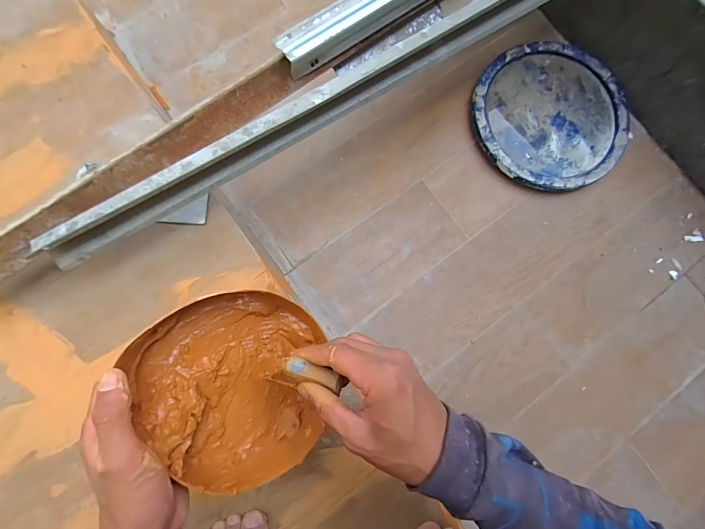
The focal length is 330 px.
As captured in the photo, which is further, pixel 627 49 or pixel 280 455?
pixel 627 49

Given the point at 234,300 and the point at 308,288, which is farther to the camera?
the point at 308,288

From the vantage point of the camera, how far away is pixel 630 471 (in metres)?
0.590

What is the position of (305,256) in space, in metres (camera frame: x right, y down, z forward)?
(-0.086, -0.015, 0.610)

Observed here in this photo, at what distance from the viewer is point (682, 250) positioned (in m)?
0.634

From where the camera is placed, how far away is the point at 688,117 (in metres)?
0.609

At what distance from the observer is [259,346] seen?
0.342 metres

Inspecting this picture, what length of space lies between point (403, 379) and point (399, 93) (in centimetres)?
60.9

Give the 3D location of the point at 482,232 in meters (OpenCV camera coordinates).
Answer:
(0.246, -0.061, 0.621)

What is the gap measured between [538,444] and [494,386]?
0.127 m

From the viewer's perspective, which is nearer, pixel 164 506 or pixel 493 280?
pixel 164 506

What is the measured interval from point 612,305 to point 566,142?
0.329m

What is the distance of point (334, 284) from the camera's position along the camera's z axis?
1.991ft

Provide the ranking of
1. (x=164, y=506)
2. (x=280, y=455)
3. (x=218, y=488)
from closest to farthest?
1. (x=164, y=506)
2. (x=218, y=488)
3. (x=280, y=455)

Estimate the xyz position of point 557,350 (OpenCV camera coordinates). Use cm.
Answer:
(38.1, 16.0, 61.0)

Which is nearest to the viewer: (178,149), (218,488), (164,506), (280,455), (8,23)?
(164,506)

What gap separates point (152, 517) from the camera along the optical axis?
22.5 centimetres

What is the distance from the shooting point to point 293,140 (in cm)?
41.0

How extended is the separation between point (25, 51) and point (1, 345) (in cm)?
42.4

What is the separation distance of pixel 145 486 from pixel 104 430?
4.7cm

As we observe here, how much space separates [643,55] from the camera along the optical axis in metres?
0.595

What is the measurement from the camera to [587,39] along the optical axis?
663 millimetres

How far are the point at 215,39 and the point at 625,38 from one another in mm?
781
